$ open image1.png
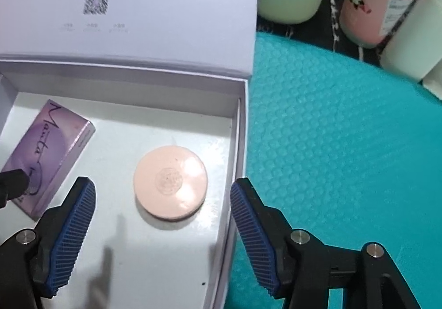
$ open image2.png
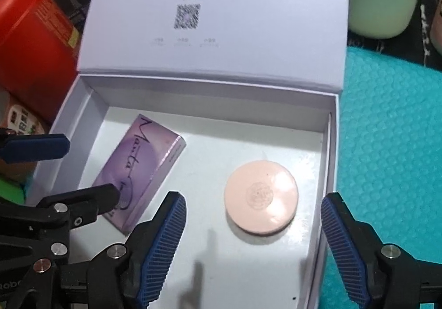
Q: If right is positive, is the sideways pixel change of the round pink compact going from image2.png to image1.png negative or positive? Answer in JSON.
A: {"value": "negative"}
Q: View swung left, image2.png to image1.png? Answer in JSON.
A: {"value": "no"}
